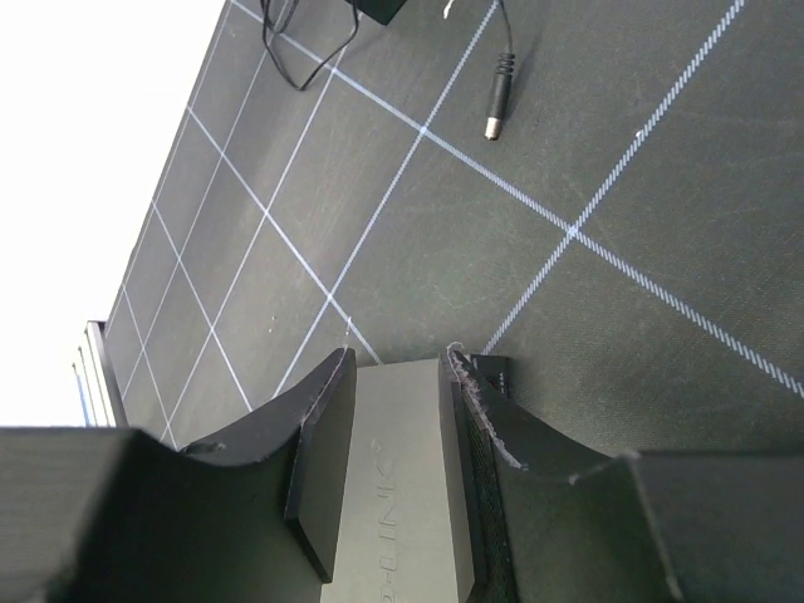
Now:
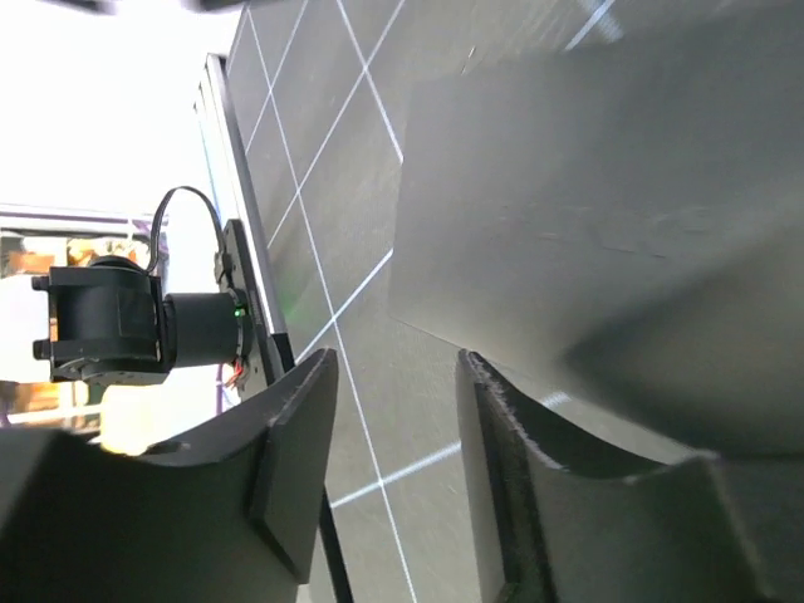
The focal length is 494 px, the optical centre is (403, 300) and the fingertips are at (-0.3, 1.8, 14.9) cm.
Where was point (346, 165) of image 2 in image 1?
[203, 398]
